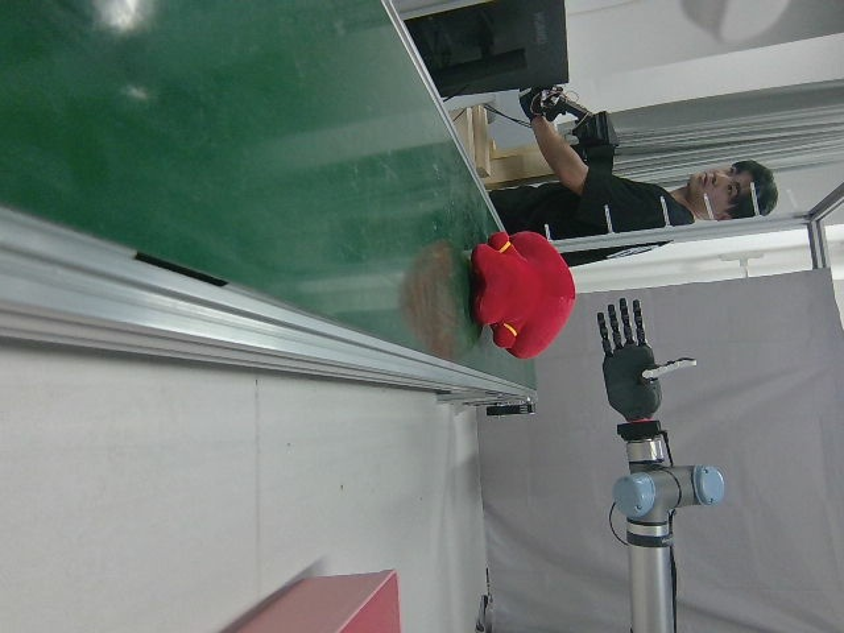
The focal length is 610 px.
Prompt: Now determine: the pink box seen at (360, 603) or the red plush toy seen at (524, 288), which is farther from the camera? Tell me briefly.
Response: The red plush toy is further.

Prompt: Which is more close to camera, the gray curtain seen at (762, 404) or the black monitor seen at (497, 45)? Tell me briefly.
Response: The black monitor is closer.

